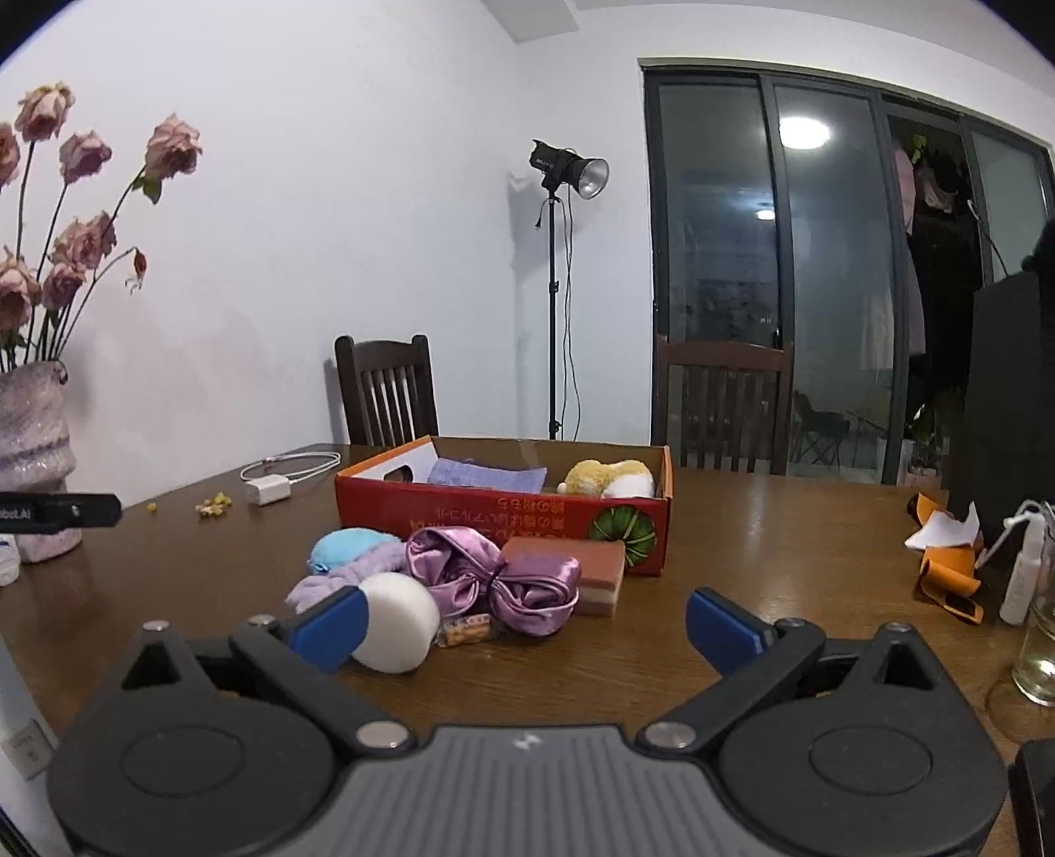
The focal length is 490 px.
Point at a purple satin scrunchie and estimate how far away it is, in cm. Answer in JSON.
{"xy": [533, 593], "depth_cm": 31.9}
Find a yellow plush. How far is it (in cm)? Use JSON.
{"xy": [591, 477], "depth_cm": 56.2}
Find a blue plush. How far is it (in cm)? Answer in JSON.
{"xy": [342, 546], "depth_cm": 39.1}
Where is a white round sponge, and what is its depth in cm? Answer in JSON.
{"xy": [404, 614], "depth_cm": 27.0}
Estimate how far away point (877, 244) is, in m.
1.590
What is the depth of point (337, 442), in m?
1.106
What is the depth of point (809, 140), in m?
1.552
